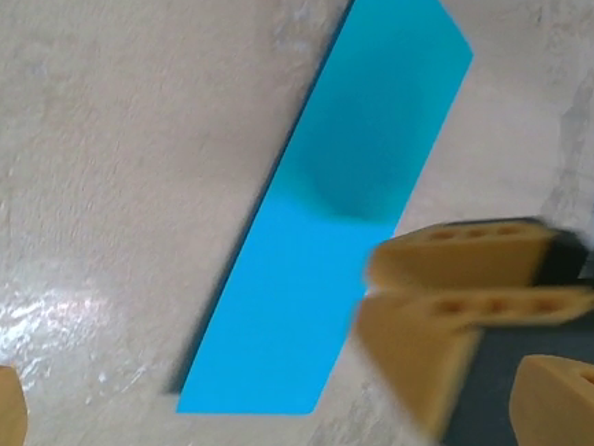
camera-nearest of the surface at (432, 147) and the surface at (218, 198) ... The surface at (218, 198).
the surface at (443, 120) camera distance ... 11.6 in.
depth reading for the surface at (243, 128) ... 7.1 in.
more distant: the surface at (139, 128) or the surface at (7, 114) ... The surface at (139, 128).
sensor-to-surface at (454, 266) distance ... 7.9 in.
